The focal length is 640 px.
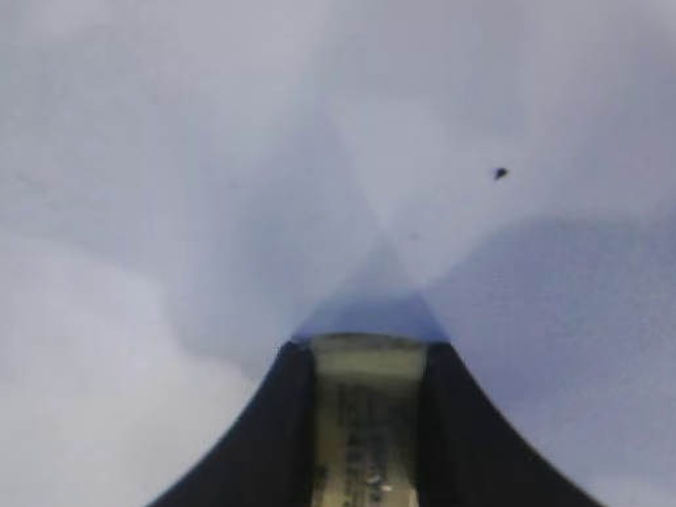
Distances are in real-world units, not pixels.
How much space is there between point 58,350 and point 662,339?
11.0 cm

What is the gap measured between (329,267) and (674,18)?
0.066m

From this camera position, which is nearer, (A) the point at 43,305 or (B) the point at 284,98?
(B) the point at 284,98

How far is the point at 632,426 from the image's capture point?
0.118 metres

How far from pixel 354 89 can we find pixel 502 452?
0.057m

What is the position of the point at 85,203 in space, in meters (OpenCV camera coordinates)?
(-0.043, -0.009, 0.113)

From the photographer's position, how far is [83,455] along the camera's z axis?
0.136 metres

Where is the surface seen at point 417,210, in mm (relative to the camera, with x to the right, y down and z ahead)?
(13, -7, 106)

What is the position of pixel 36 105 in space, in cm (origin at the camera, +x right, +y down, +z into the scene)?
(-4.9, -2.4, 10.7)

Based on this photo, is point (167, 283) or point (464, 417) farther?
point (167, 283)

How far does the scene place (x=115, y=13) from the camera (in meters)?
0.099

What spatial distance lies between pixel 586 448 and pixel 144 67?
104 millimetres

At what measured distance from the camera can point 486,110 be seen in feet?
0.322

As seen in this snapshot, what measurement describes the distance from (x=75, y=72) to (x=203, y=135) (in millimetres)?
22

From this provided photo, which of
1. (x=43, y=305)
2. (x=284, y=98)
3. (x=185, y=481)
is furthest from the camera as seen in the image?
(x=43, y=305)

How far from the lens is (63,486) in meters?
0.140

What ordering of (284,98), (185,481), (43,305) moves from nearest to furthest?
(185,481) → (284,98) → (43,305)

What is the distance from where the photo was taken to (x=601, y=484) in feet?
0.409

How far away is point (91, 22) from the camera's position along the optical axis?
10.0 cm

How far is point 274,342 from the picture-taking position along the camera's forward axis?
0.120 metres

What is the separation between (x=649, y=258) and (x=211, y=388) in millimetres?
82

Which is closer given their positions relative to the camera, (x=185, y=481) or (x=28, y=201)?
(x=185, y=481)

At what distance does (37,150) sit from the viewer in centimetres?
11.0
